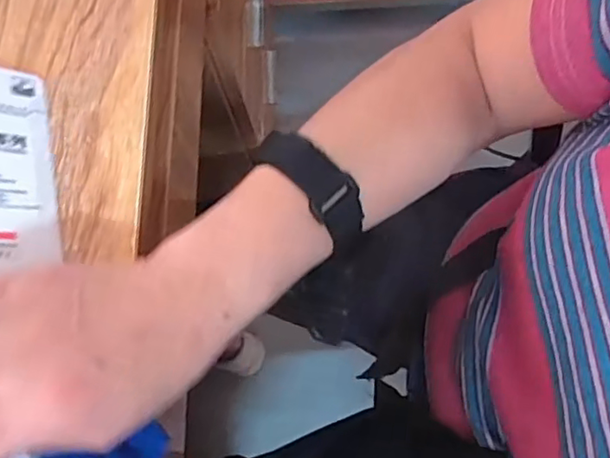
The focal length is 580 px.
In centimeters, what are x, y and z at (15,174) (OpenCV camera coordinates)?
(-15.1, -2.9, 30.8)

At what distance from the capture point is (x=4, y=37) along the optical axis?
356 mm

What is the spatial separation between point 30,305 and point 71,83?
161 millimetres

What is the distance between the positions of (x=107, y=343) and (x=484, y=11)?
248 mm

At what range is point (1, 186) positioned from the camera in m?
0.301

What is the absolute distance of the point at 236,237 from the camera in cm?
26.8

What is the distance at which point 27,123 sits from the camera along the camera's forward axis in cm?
32.5

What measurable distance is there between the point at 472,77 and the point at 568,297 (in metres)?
0.125

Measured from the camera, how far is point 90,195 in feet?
1.048

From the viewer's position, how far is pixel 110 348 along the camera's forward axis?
22.6 cm

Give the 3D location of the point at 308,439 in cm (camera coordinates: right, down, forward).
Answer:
(0.4, 19.0, 54.5)

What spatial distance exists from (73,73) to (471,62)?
8.98 inches

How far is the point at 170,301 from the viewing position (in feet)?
0.820

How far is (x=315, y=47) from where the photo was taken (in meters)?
1.233

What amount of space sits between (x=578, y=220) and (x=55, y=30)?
31.5 cm

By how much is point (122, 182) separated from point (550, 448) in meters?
0.252

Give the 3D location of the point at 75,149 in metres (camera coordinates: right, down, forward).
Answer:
(-0.128, -0.045, 0.329)

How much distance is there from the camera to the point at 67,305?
0.760ft
